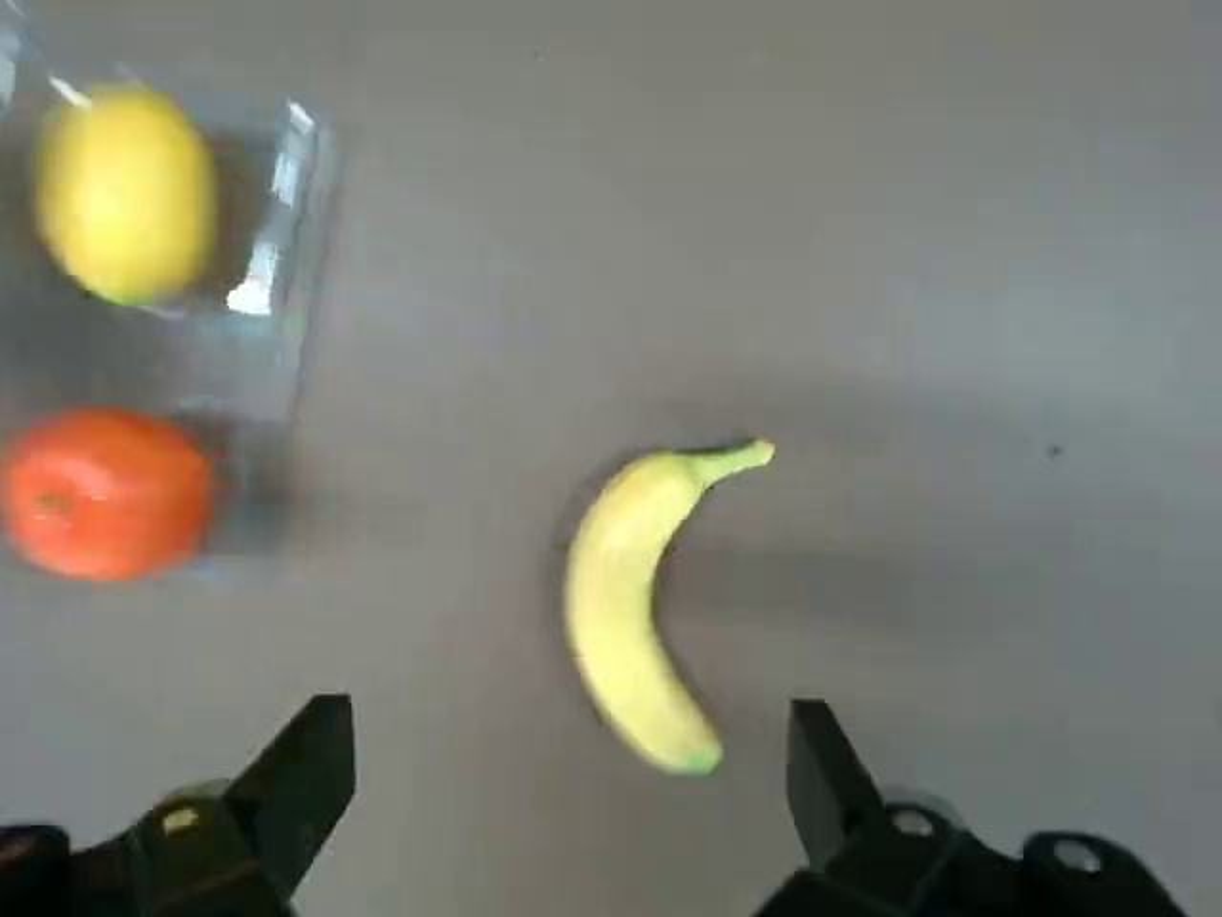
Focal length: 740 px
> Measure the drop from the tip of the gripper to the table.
I'd estimate 8.3 inches.
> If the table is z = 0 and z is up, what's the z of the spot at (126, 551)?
Its height is 2.5 inches.
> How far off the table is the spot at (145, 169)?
It's 2.5 inches up.
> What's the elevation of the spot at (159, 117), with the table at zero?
It's 2.2 inches up.
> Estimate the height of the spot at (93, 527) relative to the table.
Its height is 2.9 inches.
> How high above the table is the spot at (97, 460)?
It's 2.8 inches up.
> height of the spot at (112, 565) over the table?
Its height is 2.5 inches.
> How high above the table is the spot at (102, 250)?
It's 2.5 inches up.
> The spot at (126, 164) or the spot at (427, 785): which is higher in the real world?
The spot at (126, 164) is higher.
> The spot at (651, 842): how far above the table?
It's 0.0 inches up.
